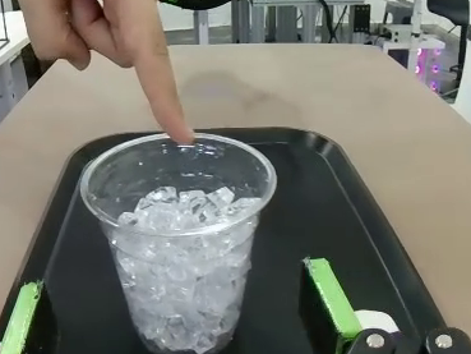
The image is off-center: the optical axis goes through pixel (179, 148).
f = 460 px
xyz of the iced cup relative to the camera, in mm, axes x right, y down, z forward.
(-2, 29, 226)

